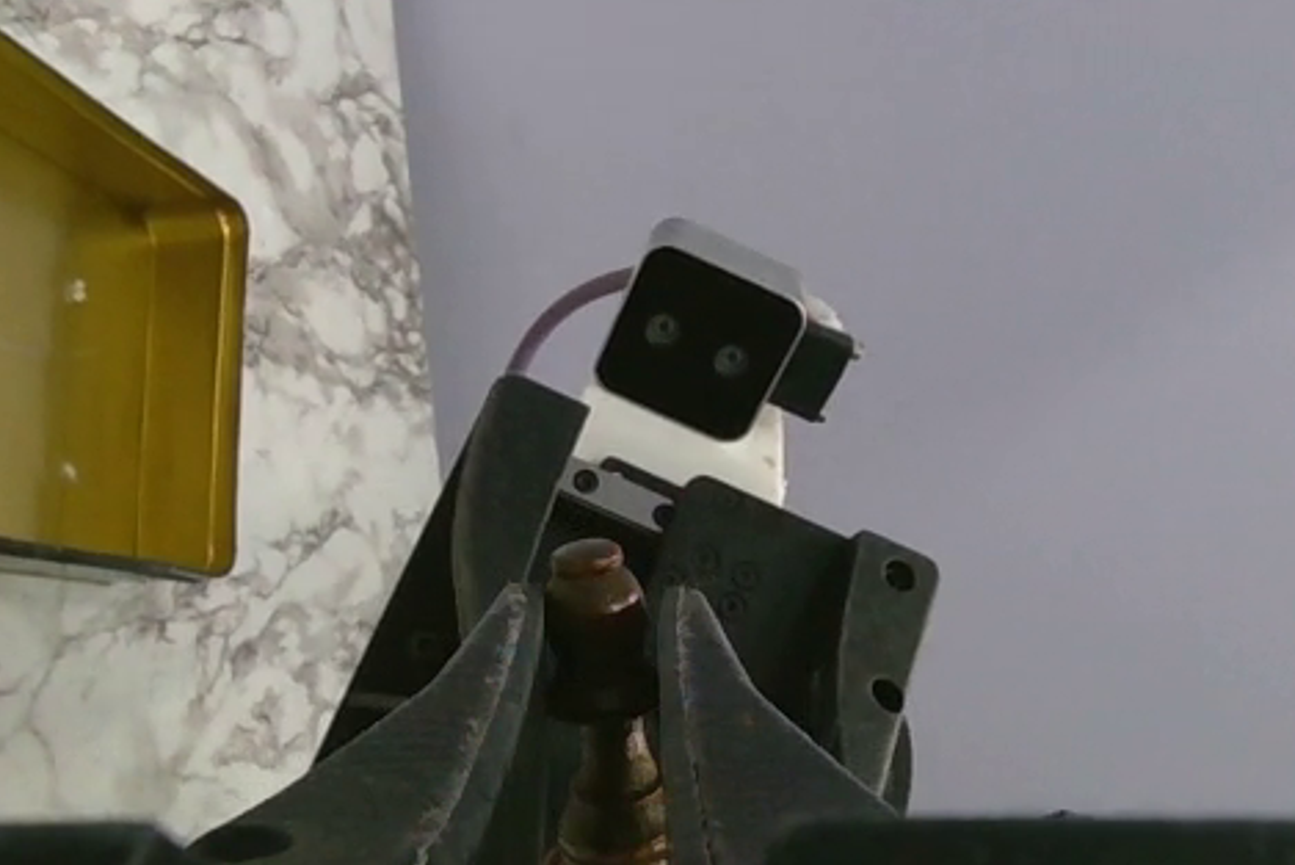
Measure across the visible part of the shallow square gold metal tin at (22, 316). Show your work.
Real size ≈ 17.9 cm
Endpoints: (5, 565), (41, 66)
Size in the image = sqrt((41 - 5)^2 + (565 - 66)^2) = 500 px
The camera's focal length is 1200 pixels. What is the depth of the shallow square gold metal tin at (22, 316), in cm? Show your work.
Depth = focal length * real size / size in the image = 1200 * 17.9 / 500 = 43.0 cm
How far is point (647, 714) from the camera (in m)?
0.14
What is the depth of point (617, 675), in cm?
13.9
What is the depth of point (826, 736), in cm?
23.2
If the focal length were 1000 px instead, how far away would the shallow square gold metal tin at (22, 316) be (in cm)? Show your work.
Depth = focal length * real size / size in the image = 1000 * 17.9 / 500 = 35.8 cm
